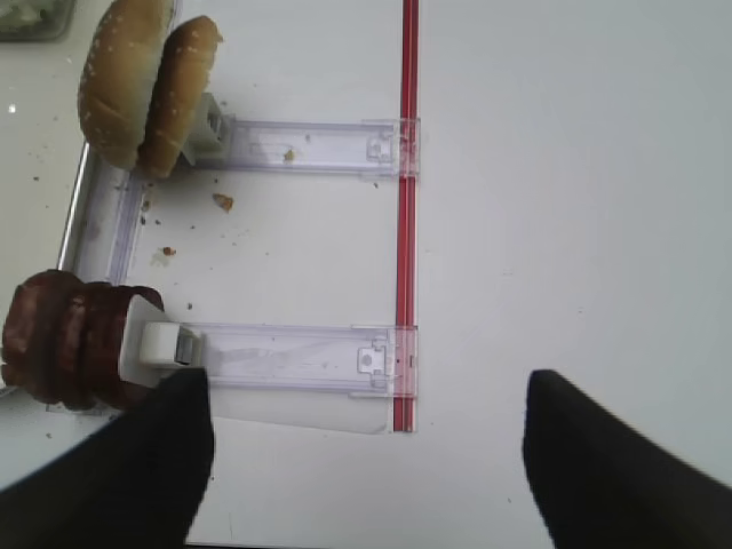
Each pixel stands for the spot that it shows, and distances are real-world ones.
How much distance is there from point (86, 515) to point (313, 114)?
30.7cm

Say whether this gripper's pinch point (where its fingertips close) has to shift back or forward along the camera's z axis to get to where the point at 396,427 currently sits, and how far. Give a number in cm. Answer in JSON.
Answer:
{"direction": "forward", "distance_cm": 17.1}

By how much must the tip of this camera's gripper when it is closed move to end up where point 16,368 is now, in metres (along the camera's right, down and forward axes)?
(-0.144, 0.013, 0.111)

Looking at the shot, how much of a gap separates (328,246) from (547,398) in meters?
0.229

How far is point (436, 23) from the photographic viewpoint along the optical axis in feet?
1.230

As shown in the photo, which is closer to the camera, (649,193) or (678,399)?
(678,399)

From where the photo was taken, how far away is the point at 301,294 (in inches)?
12.38

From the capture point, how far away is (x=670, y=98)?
1.160ft

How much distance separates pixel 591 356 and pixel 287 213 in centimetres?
18.8

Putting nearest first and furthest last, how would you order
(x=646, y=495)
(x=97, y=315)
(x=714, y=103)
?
(x=646, y=495) < (x=97, y=315) < (x=714, y=103)

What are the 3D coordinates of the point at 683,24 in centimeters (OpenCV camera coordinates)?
(20.8, -15.4, 37.2)

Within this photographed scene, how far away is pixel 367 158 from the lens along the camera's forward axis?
1.121 feet

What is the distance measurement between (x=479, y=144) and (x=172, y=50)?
181 millimetres

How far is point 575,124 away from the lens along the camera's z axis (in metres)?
0.348

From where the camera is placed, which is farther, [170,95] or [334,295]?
[334,295]

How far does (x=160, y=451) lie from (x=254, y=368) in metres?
0.211

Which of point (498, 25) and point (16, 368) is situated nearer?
point (16, 368)

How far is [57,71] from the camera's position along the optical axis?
0.364 m

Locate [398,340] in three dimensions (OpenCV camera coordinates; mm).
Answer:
(16, 45, 304)

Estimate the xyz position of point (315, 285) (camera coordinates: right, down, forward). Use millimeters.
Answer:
(-31, 16, 316)

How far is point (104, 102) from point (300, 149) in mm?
121

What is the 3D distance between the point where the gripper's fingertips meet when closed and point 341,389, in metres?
0.182

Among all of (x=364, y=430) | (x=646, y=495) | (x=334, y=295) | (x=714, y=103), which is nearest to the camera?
(x=646, y=495)

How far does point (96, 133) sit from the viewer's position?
26.3 cm

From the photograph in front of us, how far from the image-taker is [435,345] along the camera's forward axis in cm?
30.4

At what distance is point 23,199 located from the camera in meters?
0.334

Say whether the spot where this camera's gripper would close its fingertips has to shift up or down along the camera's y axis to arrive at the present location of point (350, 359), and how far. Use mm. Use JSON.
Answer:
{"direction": "down", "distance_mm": 22}
